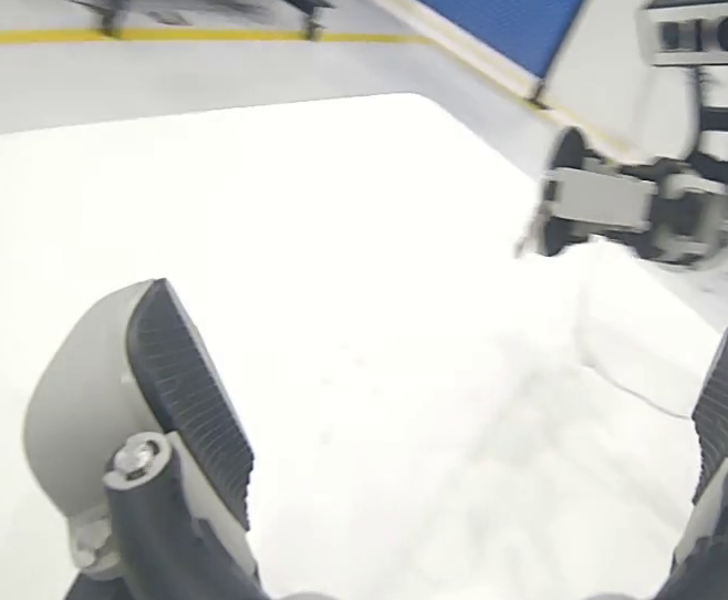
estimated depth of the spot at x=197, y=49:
2217 mm
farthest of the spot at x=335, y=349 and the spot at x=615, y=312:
The spot at x=615, y=312
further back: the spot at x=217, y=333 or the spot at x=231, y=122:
The spot at x=231, y=122
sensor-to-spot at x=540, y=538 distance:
331 mm
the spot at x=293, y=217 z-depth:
465 mm
